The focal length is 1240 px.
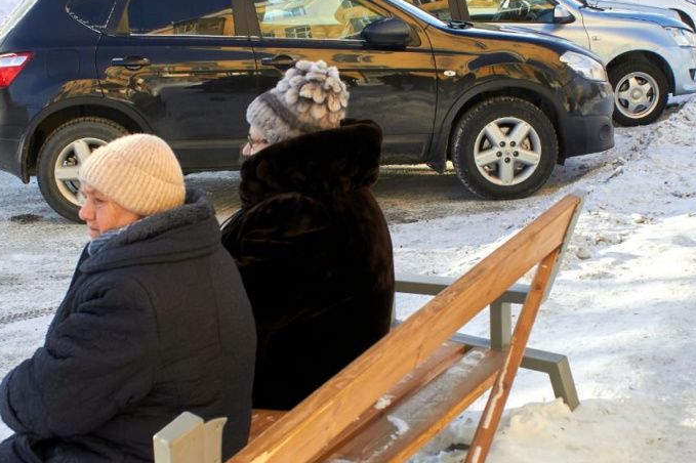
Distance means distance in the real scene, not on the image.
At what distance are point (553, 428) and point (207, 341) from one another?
1601mm

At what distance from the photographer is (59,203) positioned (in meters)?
8.56

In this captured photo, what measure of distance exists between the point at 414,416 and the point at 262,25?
219 inches

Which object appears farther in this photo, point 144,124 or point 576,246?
point 144,124

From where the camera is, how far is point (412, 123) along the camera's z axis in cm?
893

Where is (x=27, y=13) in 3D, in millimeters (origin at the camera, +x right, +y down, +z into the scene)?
(-2216, -1502, 8638)

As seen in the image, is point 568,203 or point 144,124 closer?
point 568,203

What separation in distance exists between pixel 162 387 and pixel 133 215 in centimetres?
42

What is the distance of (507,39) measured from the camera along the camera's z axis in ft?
29.8

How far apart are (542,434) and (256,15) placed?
5386 millimetres

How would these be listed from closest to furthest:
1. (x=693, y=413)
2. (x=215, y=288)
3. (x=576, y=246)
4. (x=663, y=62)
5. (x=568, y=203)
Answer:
1. (x=215, y=288)
2. (x=568, y=203)
3. (x=693, y=413)
4. (x=576, y=246)
5. (x=663, y=62)

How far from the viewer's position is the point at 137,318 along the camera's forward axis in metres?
2.80

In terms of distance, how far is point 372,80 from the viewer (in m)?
8.85

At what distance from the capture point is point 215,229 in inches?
118

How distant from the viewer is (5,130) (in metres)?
8.51

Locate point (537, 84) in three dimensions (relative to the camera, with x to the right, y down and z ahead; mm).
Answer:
(1369, -1060, 8985)

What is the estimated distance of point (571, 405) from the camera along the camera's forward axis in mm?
4283

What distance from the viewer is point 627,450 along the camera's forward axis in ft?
13.1

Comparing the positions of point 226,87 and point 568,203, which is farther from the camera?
point 226,87

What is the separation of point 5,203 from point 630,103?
20.9 feet

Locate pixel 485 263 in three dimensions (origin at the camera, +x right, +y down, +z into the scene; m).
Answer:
(0.33, 0.08, 2.97)

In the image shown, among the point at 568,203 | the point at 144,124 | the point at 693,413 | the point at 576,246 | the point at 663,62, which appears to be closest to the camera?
the point at 568,203

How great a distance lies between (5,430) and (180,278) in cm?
243
